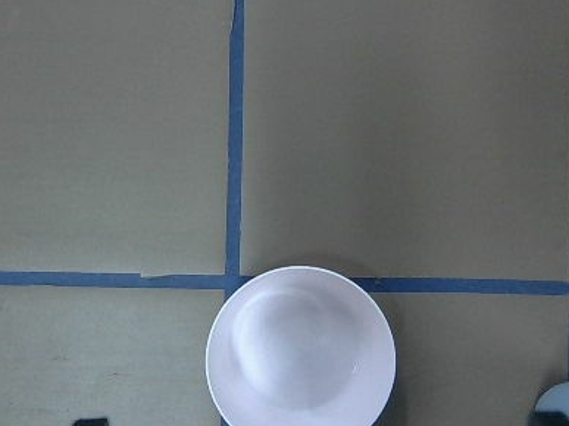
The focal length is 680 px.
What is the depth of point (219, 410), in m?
0.424
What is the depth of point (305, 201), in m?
0.477
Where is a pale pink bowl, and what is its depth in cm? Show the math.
Location: (300, 360)
Endpoints: (205, 362), (396, 362)
Size in pixels = 396 - 205 = 191 px
Physical size ≈ 12.1 cm
Distance from the camera = focal length · physical size / size in pixels = 680 · 12.1 / 191 = 43.1 cm
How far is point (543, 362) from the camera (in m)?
0.471
